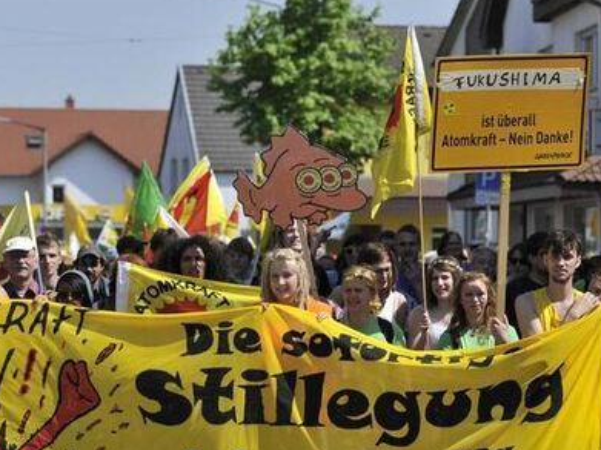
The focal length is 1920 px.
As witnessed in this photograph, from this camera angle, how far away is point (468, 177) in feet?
123

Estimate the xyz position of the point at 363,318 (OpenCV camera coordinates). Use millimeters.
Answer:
(315, 469, 9629)

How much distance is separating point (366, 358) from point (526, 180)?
24903mm

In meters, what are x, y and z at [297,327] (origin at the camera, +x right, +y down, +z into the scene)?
(-0.01, 0.46, 8.54)

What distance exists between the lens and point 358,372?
849 centimetres

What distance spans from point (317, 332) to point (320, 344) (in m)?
0.06

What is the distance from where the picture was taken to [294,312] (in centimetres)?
853

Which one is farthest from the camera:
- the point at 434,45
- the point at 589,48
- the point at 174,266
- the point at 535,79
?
the point at 434,45

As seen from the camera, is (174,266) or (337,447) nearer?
(337,447)

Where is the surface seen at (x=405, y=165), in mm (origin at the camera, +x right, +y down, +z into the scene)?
(570, -327, 10501)

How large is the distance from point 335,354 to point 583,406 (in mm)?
1112

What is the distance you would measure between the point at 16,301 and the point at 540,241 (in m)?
3.87

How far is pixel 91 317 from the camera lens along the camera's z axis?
863cm

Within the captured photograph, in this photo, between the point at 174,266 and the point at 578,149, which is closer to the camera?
the point at 578,149

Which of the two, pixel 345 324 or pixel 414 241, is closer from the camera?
pixel 345 324

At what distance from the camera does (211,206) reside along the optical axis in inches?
785

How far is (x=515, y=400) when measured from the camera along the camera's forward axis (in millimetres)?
8473

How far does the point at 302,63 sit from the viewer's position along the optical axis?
46822 mm

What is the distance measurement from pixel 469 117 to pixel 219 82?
3737cm

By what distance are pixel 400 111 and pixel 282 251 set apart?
178 cm

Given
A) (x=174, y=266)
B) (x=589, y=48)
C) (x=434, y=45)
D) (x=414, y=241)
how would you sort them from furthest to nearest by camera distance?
(x=434, y=45)
(x=589, y=48)
(x=414, y=241)
(x=174, y=266)

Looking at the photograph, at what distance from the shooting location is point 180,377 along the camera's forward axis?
8.51 metres

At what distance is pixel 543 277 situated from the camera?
11.6 meters
